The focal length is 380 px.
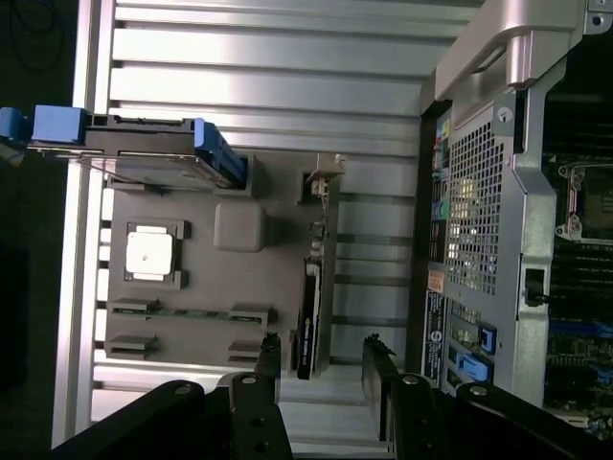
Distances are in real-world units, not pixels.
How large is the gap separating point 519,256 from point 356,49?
0.870 feet

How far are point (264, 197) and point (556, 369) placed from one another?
31.6cm

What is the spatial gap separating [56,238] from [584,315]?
1.40 m

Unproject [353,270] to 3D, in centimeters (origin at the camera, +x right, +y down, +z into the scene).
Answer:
(4.7, 3.5, 36.9)

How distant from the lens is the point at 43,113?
0.21 metres

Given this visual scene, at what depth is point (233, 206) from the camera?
22.4 centimetres

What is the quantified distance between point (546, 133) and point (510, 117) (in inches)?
6.73

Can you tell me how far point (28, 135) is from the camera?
0.729 ft

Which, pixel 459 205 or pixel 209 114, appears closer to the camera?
pixel 459 205

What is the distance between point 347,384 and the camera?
1.206 ft

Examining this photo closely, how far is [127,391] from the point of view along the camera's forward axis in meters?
0.37

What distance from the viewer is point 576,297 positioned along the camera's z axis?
13.54 inches

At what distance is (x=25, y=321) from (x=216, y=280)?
1237 mm

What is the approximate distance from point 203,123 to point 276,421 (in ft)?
0.55

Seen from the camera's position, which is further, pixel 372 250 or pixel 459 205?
pixel 372 250

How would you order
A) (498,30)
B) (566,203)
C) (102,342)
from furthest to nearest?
(102,342), (566,203), (498,30)

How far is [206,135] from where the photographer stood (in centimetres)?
20.9

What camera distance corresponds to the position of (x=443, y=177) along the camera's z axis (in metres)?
0.33

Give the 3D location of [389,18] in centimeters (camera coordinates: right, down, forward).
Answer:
(8.2, -21.3, 36.9)

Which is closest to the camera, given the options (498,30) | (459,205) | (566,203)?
(498,30)

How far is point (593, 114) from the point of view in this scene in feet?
1.13

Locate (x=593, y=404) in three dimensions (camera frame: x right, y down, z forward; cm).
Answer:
(26.5, 15.7, 34.4)
